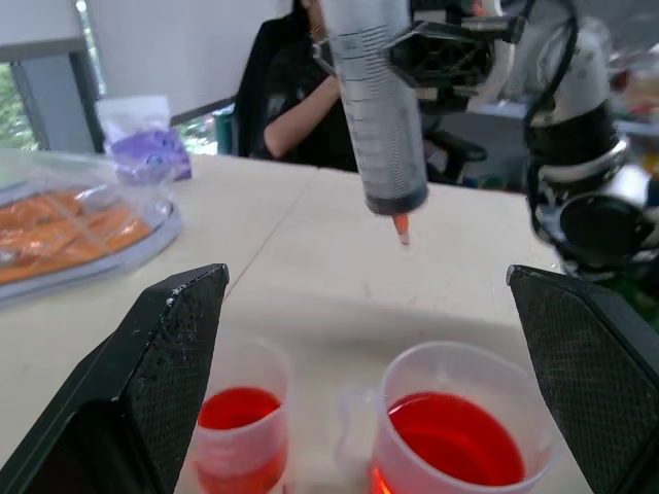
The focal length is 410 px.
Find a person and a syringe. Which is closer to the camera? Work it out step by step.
Person: pixel (300, 104), depth ≈ 98.7 cm
Syringe: pixel (378, 112), depth ≈ 24.8 cm
Depths: 24.8 < 98.7
Answer: syringe
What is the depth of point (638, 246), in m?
0.294
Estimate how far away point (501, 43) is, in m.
0.212
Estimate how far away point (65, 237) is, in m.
0.441
